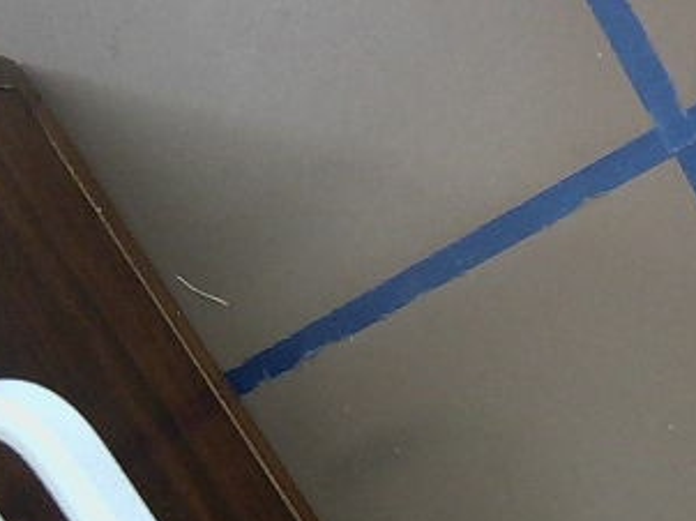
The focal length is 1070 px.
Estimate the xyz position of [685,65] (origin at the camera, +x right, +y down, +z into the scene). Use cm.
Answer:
(9.6, -5.5, 30.7)

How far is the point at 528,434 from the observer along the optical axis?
330 millimetres

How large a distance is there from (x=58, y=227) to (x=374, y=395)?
10.9 cm

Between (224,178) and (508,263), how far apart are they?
9.3 cm

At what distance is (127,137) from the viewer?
346 mm

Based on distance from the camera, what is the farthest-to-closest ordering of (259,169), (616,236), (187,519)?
(259,169)
(616,236)
(187,519)

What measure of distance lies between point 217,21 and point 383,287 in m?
0.095

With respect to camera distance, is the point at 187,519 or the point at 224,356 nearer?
the point at 187,519

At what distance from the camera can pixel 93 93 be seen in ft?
1.137

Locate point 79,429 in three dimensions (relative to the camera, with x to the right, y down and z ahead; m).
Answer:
(-0.047, 0.030, 0.188)

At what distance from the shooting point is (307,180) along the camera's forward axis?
1.100 ft

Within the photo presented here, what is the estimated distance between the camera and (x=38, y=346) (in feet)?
0.857

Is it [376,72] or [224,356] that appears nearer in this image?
[376,72]

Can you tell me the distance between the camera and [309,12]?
1.078 feet

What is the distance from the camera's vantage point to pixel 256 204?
13.38 inches

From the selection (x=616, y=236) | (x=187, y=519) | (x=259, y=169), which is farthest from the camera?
(x=259, y=169)

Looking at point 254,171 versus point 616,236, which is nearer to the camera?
point 616,236

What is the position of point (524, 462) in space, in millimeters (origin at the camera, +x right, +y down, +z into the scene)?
(56, 64, 332)

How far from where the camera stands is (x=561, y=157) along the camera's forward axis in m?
0.318

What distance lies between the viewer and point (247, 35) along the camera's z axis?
33.4 centimetres

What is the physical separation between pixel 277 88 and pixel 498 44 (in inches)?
2.69

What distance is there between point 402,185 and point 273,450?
97mm

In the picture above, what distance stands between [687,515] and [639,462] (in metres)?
0.023
